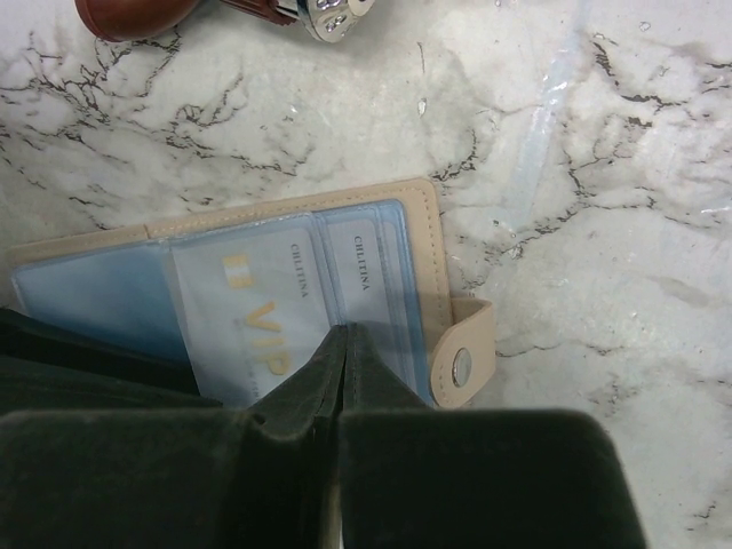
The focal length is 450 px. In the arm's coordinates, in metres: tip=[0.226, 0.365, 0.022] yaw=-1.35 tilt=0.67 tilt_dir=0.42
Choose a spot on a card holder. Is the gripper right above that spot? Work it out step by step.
Card holder: at (471, 353)
Spot straight below the gripper: (357, 325)
Offset right in the image ~ 0.039 m
Offset up in the image ~ -0.001 m
Image right, in the arm's axes = (cos(yaw), sin(yaw)) = (cos(-1.35), sin(-1.35)) = (0.219, -0.976)
Image up, in the arm's axes = (-sin(yaw), cos(yaw)) = (0.976, 0.219)
Move = offset right * image right + offset up * image up = 0.039 * (0.219, -0.976) + (-0.001) * (0.976, 0.219) = (0.008, -0.038) m
Target = tip + move = (0.226, 0.365) + (0.008, -0.038) = (0.234, 0.327) m
Distance to move = sqrt(0.008**2 + (-0.038)**2) = 0.039 m
Lined up (within 0.02 m)? 0.039 >= 0.02, so no
